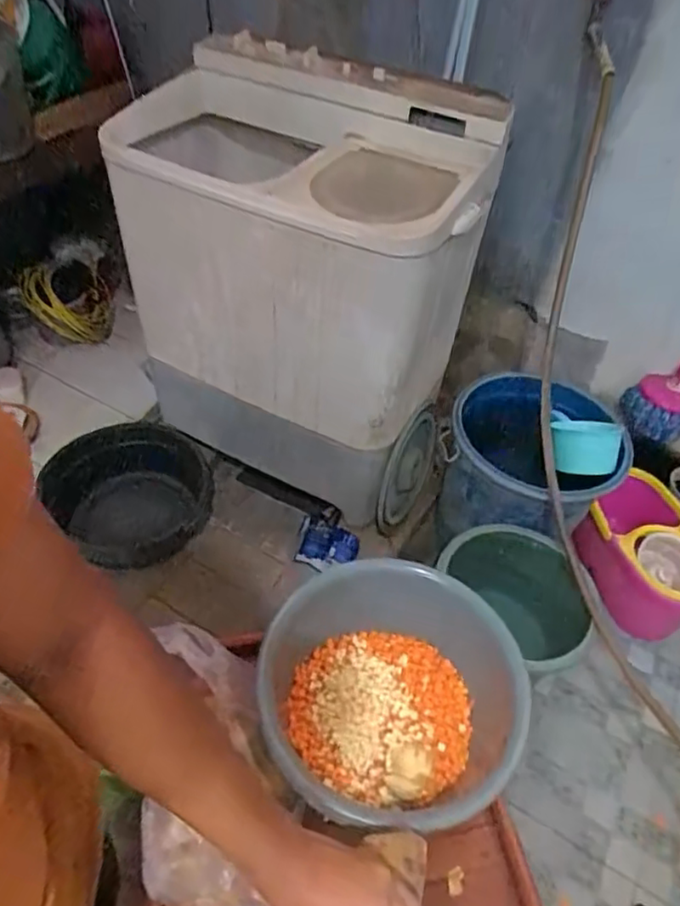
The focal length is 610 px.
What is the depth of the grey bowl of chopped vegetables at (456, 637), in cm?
73.5
